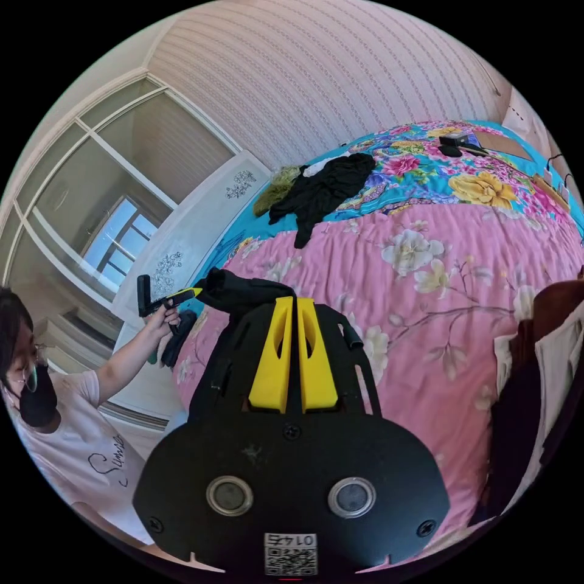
the spot at pixel (201, 362) distance from viewpoint: 53 centimeters.
the spot at pixel (311, 390) distance from lens: 6 centimeters.
how much farther the spot at pixel (196, 316) is than the spot at pixel (382, 381): 60 centimeters.
d(the spot at pixel (382, 381), the spot at pixel (342, 446)): 23 centimeters.
closer to camera (the spot at pixel (287, 249) vs the spot at pixel (342, 446)): The spot at pixel (342, 446).
